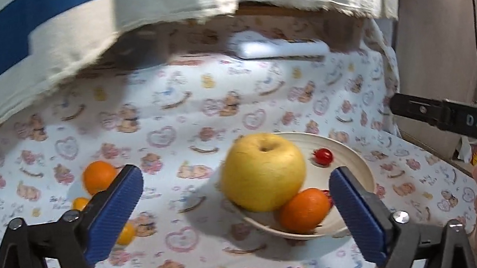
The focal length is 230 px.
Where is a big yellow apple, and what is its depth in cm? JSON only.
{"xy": [263, 173], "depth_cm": 20.0}
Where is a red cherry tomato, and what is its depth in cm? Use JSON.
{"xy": [324, 156], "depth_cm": 30.6}
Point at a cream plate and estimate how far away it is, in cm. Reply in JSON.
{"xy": [317, 175], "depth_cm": 28.9}
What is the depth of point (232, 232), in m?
0.216
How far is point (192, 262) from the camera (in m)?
0.179
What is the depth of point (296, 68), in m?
0.325
